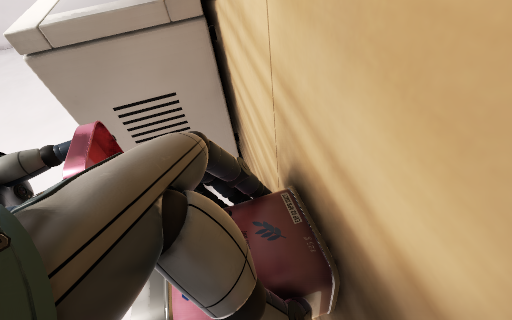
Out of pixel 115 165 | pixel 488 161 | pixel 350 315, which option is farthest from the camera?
pixel 350 315

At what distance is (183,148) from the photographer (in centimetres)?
10.4

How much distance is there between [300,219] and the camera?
15.9 centimetres

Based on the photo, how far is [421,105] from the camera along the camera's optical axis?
50mm

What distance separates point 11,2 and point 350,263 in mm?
2031

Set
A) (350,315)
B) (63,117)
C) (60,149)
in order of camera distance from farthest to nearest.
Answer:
(63,117) → (60,149) → (350,315)

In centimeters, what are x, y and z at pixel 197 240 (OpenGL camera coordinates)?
(-1.9, -2.6, -7.8)

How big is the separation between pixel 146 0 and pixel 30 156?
9.75 inches

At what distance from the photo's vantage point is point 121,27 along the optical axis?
0.341 metres

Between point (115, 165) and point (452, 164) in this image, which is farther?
point (115, 165)

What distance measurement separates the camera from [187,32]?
369 millimetres

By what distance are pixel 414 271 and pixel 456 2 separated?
0.064m

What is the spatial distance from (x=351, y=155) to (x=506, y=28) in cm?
5.3

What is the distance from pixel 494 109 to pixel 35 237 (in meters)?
0.086

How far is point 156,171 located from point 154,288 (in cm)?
9.3

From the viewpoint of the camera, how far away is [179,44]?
1.238 ft

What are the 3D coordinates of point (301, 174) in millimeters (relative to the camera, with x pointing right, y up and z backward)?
(28, -9, -151)

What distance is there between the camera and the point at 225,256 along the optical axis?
8.3cm

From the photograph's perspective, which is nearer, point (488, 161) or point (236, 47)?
point (488, 161)

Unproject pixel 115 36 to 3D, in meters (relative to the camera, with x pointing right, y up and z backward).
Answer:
(-0.199, 0.175, -0.349)

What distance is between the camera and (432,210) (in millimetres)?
55

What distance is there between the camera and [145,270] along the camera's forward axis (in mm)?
64

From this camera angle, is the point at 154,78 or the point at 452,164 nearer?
the point at 452,164
